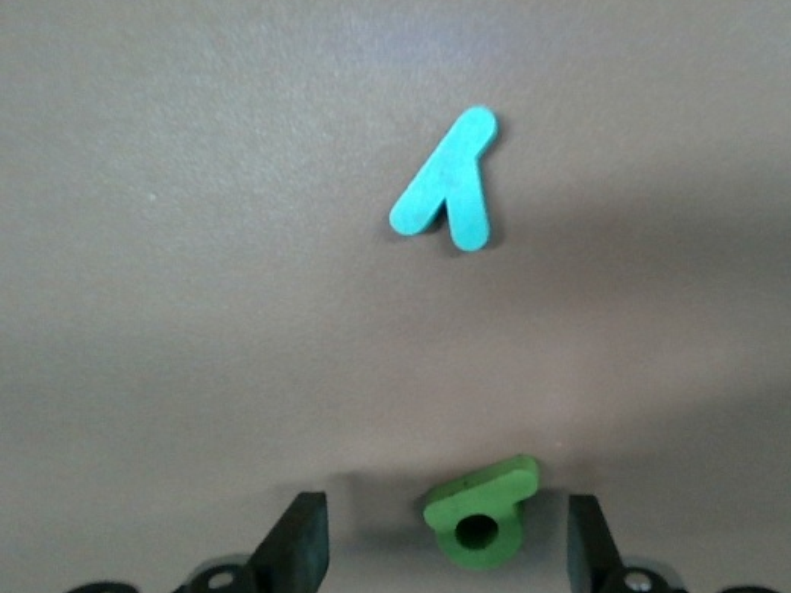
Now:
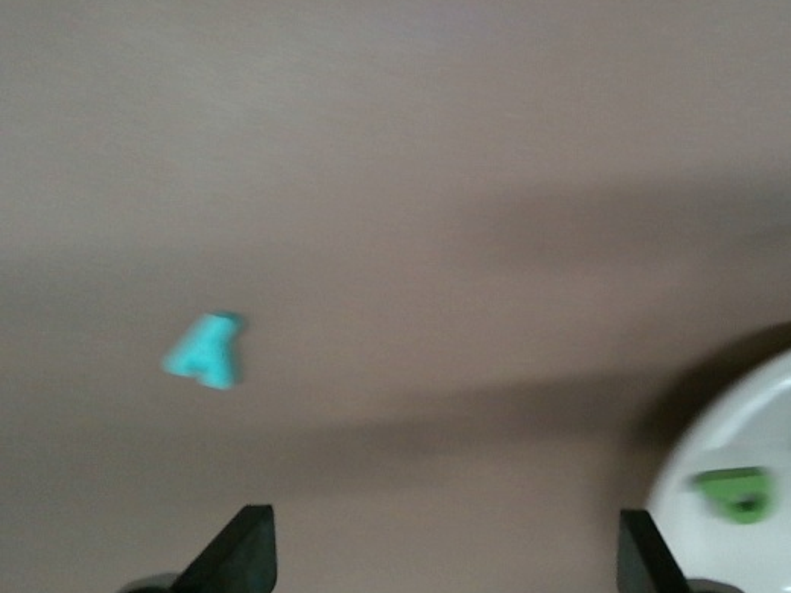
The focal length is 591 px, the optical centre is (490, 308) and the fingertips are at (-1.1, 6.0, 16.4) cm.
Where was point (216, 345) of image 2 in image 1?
[470, 165]
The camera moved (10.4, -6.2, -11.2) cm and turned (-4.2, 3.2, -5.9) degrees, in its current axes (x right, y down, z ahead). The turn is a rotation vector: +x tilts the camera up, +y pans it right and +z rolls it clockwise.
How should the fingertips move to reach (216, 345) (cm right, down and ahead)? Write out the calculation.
In image 1: (470, 165)
Lens distortion: small
With the camera's turn undone = (470, 165) rotated by (4.2, -3.2, 5.9) degrees = (454, 115)
Disparity in x = 454 - 216 = 238 px
Pixels from centre = 454 - 490 = -36 px
Depth = (focal length × move right - pixels from centre × move ahead) / disparity = (591 × 10.4 - (-36) × (-11.2)) / 238 = (6146.4 - 403.2) / 238 = 5743.2 / 238 = 24.1 cm
Right of the camera = (x - centre x) × depth / focal length = (216 - 490) × 24.1 / 591 = -11.2 cm
Down from the camera = (y - centre y) × depth / focal length = (345 - 308) × 24.1 / 591 = 1.5 cm
Offset = (right, down, depth) - fingertips = (-11.2, 1.5, 24.1) - (-1.1, 6.0, 16.4) = (-10.1, -4.5, 7.7) cm
If I closed now, would that point be between the fingertips? no
